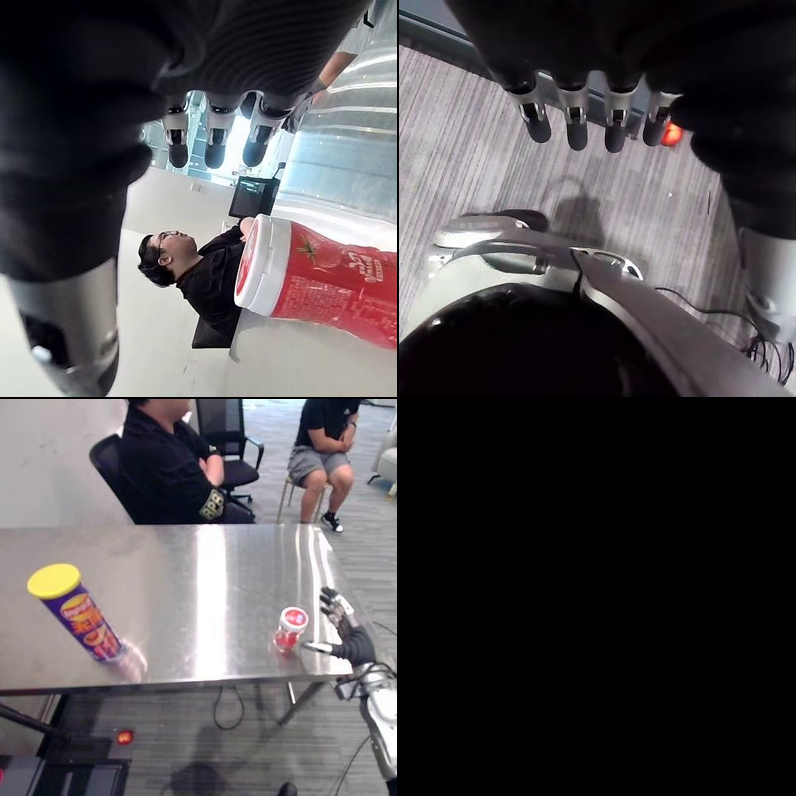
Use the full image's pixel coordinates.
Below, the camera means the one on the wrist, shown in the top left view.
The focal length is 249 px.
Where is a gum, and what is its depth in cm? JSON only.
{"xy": [333, 276], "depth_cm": 13.3}
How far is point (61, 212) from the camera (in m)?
0.053
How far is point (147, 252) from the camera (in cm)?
99.3
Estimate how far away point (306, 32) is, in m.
0.065
